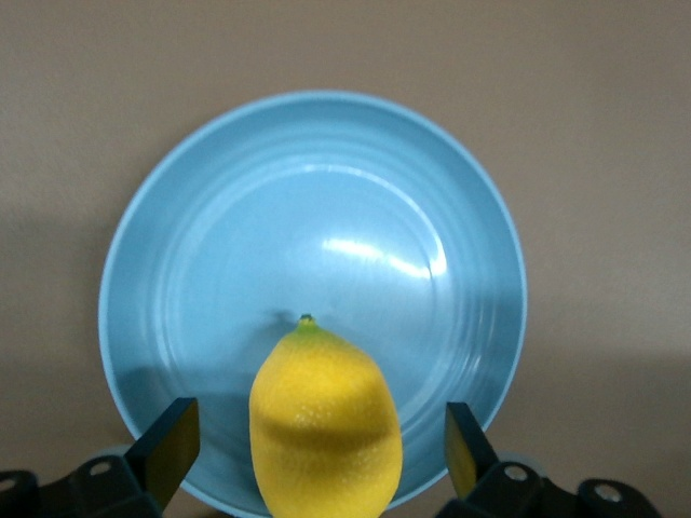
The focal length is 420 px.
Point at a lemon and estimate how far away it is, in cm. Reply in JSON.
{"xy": [325, 431], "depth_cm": 15.3}
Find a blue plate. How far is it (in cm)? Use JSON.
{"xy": [332, 205], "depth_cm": 20.3}
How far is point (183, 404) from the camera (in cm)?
14.2
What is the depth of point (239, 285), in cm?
19.3
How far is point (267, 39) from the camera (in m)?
0.199
